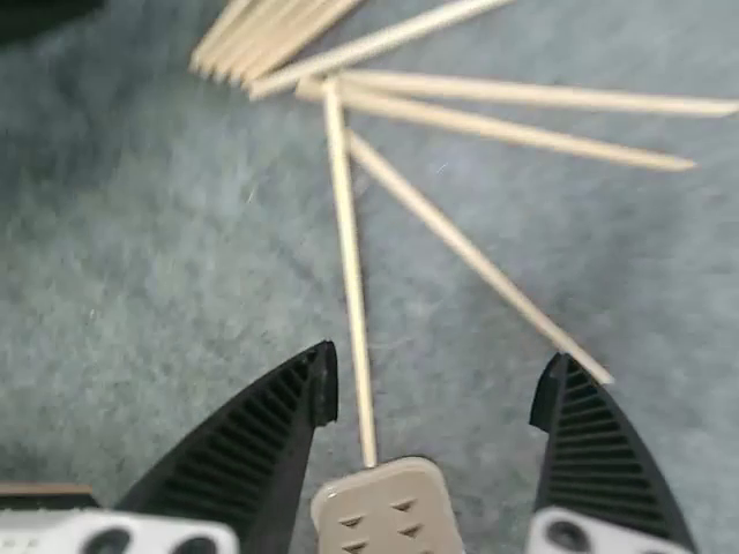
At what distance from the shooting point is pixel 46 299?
0.240m

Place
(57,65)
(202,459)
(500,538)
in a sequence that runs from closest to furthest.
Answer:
(202,459) → (57,65) → (500,538)

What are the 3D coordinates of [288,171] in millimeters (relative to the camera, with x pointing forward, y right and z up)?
(242, -35, 47)

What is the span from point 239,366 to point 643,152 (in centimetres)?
22.8

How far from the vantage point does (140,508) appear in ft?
0.262

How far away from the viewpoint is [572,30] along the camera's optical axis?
0.806ft

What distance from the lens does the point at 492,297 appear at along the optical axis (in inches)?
10.65

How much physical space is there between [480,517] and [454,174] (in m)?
0.195

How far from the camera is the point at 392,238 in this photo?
0.257 m

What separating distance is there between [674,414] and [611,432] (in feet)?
0.817

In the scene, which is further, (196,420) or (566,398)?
(196,420)

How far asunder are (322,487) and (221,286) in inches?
4.83

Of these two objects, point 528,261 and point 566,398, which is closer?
point 566,398

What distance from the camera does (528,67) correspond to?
0.810 ft

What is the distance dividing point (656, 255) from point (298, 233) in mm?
188

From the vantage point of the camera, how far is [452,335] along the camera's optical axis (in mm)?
272

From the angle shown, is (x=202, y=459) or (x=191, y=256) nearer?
(x=202, y=459)

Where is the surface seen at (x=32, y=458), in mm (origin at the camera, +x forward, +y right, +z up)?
(258, -163, -91)

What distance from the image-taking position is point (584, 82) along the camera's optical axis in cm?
25.2

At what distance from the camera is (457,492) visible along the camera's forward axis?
29.5cm

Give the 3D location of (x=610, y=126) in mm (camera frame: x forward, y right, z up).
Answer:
(259, 120, 72)

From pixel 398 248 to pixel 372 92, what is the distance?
0.074 metres

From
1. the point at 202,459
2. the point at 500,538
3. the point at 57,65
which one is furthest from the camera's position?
the point at 500,538
